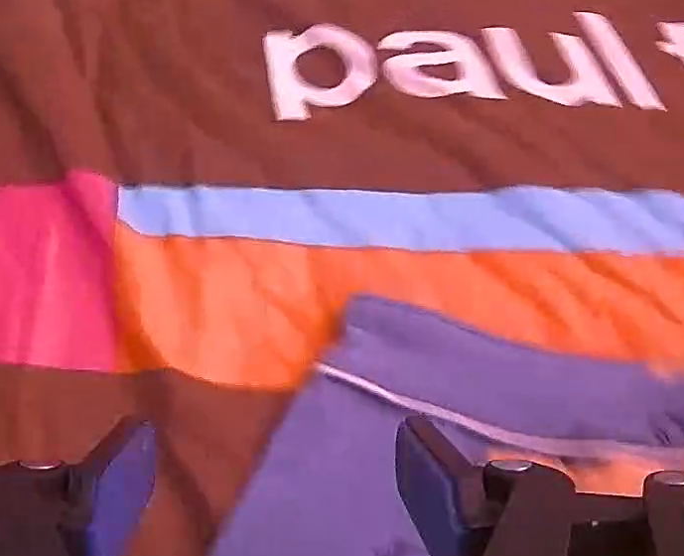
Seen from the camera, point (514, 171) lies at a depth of 287 millimetres.
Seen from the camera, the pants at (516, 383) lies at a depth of 231 millimetres.
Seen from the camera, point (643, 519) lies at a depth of 84 millimetres.
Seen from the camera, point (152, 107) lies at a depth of 319 millimetres.
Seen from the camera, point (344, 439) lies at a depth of 221 millimetres.
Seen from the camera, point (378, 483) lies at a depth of 213 millimetres.
